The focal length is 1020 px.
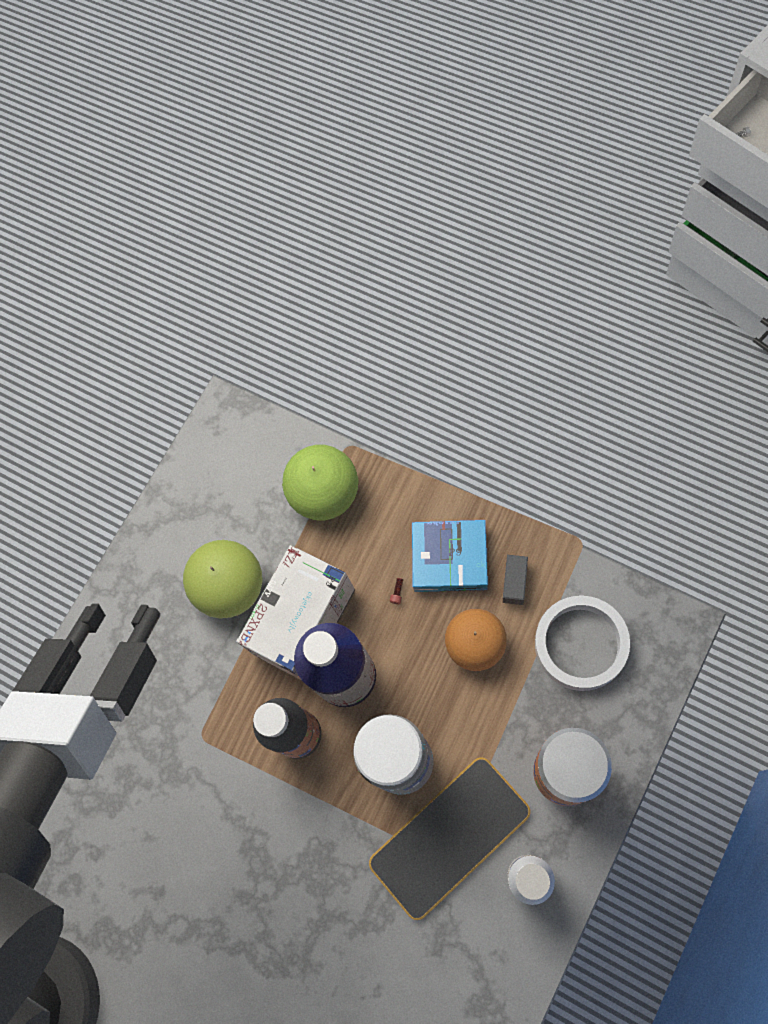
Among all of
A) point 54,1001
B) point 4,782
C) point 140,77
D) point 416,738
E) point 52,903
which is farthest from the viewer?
point 140,77

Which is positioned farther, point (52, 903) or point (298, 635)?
point (298, 635)

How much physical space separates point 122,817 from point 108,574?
0.871 ft

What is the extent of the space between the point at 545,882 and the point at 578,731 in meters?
0.136

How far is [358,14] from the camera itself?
8.018ft

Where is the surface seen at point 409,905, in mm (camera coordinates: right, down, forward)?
(25, 388, 1004)

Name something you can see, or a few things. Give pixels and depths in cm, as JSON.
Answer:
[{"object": "bottle", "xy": [287, 728], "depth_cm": 95.3}]

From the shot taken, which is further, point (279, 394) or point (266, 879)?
point (279, 394)

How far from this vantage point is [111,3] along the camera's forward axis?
253.2 cm

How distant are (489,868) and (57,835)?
451 millimetres

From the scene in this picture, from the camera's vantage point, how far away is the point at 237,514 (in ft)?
3.793

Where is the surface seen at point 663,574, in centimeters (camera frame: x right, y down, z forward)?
(53.8, 12.0, 196.2)

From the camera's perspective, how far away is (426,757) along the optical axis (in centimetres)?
93.8

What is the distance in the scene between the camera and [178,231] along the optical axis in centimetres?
230.9

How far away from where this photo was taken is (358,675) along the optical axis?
0.972 metres

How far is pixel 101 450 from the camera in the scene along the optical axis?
2.163 meters

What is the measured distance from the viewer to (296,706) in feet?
3.212

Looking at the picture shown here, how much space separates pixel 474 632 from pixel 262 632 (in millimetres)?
213
